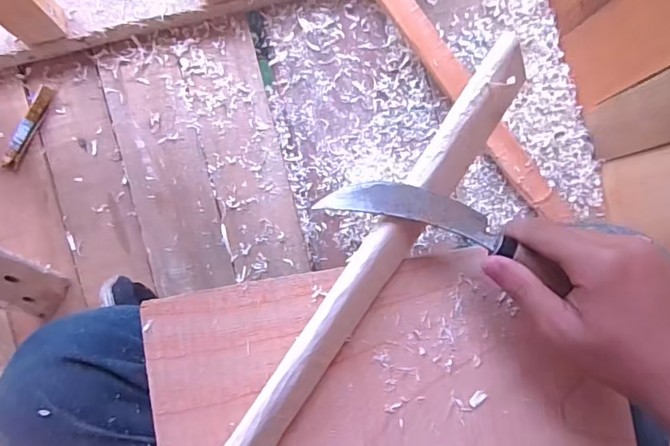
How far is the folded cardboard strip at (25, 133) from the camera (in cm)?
56.8
